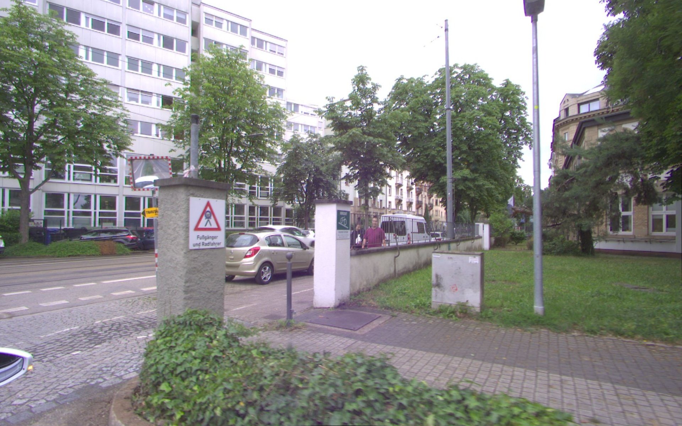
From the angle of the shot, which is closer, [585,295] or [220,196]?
[220,196]

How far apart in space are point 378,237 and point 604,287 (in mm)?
5528

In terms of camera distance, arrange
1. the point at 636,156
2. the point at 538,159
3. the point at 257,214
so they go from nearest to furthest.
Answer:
the point at 538,159, the point at 636,156, the point at 257,214

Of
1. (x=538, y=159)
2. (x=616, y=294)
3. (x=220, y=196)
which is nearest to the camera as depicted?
(x=220, y=196)

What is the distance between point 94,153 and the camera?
1894 cm

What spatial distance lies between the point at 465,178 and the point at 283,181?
19.9 meters

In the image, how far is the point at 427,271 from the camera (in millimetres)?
10208

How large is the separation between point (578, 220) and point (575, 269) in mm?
5498

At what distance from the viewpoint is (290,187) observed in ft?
124

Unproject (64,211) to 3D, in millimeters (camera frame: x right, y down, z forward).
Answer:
(-26196, -712, 33017)

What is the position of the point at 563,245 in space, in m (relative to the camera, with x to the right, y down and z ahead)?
(11.25, 1.25, 17.66)

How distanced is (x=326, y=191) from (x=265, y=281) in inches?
1188

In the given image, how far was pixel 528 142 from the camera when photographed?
3063 centimetres

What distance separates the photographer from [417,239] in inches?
431

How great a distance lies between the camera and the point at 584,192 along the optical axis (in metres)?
14.6

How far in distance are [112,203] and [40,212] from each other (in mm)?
5017

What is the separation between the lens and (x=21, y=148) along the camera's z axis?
66.0ft

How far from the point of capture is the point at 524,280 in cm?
890

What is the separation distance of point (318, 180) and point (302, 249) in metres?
29.3

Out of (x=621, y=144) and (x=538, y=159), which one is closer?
(x=538, y=159)

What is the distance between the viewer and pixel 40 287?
8.96m

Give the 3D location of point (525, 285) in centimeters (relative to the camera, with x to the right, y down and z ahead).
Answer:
(417, 144, 787)

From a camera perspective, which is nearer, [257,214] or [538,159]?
[538,159]
